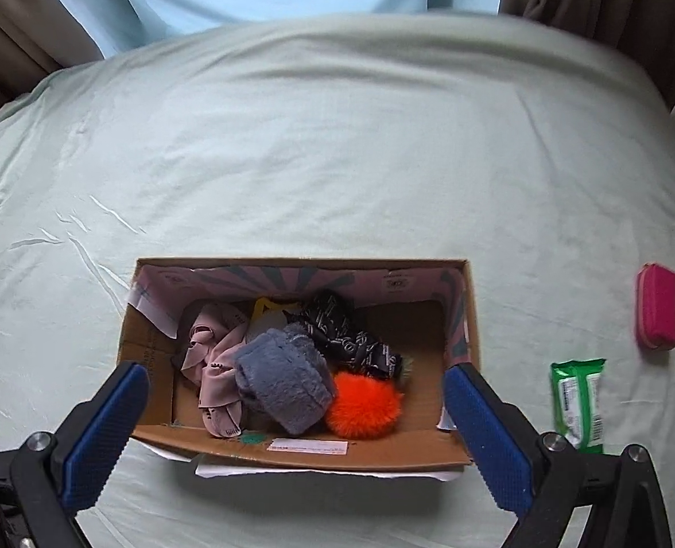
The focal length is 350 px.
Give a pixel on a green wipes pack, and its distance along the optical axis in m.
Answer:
(575, 404), 0.266 m

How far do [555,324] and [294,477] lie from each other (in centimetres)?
30.6

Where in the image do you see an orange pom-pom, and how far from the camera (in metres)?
(361, 404), 0.277 metres

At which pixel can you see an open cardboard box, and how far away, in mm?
[155, 333], 319 mm

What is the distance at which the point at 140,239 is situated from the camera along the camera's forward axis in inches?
15.96

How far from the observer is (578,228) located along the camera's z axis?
0.349 metres

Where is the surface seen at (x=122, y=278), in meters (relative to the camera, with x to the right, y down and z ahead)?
(-0.273, 0.007, 0.390)

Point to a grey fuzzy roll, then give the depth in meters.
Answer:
(287, 372), 0.262 meters

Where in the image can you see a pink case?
[658,314]

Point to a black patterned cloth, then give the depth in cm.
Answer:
[345, 333], 30.7 cm

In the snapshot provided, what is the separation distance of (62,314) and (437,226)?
0.505 meters

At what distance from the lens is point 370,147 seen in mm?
412

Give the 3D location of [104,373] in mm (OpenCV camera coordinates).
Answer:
(-282, 126, 351)

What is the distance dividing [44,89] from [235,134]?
0.701 m

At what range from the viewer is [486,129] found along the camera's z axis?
404mm

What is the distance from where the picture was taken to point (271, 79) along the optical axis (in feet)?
1.547

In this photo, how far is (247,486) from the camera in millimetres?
300

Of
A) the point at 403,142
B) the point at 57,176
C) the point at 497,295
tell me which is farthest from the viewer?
the point at 57,176

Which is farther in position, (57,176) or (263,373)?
(57,176)

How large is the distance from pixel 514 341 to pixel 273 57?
51.8cm

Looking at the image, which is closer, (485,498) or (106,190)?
(485,498)

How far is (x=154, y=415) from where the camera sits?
29.8 centimetres

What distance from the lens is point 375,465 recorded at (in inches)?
8.54
